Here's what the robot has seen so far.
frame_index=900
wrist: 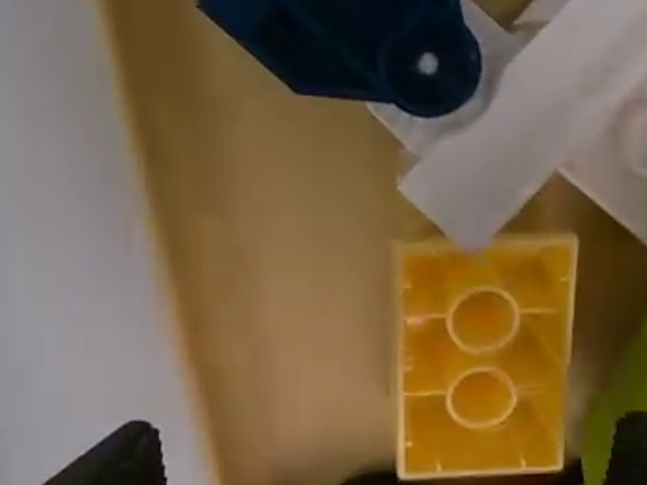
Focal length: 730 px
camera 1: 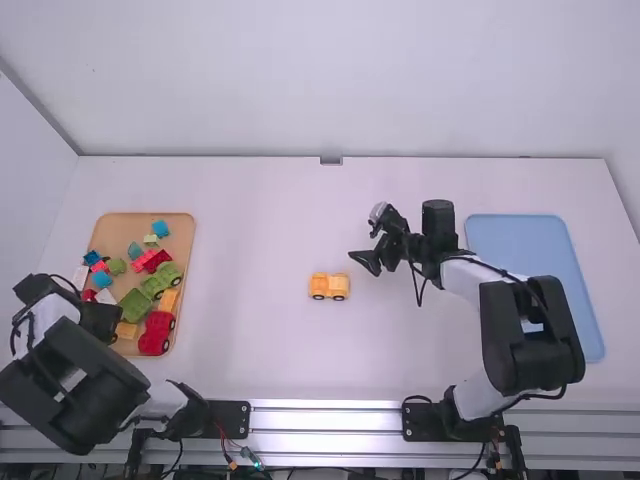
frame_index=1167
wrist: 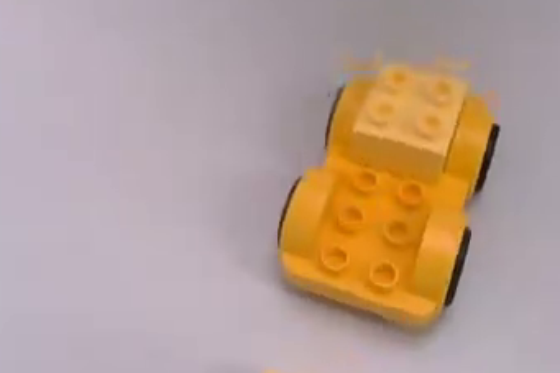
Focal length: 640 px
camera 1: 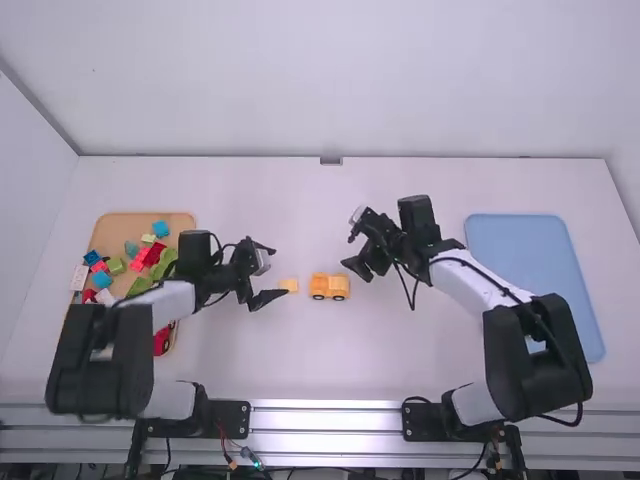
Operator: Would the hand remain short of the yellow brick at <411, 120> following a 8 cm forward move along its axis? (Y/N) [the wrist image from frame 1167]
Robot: Y
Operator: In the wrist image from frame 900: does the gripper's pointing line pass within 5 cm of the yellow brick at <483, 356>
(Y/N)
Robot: Y
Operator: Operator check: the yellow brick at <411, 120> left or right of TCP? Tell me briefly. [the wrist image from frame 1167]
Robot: Right.
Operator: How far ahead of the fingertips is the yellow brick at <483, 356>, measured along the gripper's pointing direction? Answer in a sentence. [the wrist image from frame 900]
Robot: I'd say 4.1 cm.
